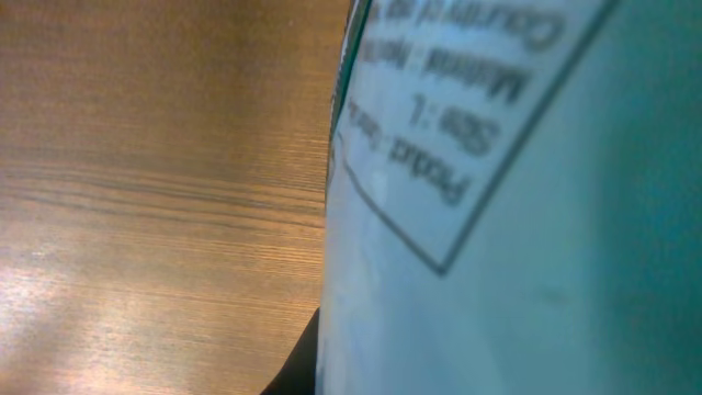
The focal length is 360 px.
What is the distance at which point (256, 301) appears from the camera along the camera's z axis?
0.29 metres

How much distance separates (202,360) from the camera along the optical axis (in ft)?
1.02

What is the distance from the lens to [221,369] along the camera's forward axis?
314 millimetres

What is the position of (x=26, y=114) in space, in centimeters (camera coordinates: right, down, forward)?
(-24.5, -6.2, 26.9)

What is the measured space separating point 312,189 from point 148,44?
0.16 m

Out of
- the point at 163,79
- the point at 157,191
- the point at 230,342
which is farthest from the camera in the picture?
the point at 230,342

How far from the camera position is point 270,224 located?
27.9 cm

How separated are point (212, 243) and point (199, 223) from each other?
19mm

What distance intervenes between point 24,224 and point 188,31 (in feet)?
0.69

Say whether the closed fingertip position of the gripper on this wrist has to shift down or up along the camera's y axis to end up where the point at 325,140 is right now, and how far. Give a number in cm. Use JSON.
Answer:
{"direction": "up", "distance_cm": 7.5}

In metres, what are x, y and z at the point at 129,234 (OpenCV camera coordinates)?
(-0.177, 0.031, 0.287)

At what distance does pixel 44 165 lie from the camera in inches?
10.92

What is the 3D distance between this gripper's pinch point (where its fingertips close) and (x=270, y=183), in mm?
191

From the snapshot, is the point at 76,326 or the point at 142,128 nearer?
the point at 142,128

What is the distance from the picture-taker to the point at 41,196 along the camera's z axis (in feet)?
0.93

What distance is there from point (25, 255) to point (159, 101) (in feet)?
0.60

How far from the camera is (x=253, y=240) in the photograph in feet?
0.93

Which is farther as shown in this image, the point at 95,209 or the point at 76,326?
the point at 76,326

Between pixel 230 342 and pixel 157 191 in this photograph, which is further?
pixel 230 342

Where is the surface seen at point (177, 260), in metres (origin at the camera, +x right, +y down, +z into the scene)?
(-0.140, 0.053, 0.290)

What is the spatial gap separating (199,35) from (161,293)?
0.21 metres

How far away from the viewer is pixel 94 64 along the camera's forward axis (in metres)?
0.26

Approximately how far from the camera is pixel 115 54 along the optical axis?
255 millimetres

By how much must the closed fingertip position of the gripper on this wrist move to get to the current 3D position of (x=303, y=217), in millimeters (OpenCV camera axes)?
(-34, -18, 181)

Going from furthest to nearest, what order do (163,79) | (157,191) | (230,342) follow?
(230,342) > (157,191) > (163,79)

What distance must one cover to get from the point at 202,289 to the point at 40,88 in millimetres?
195
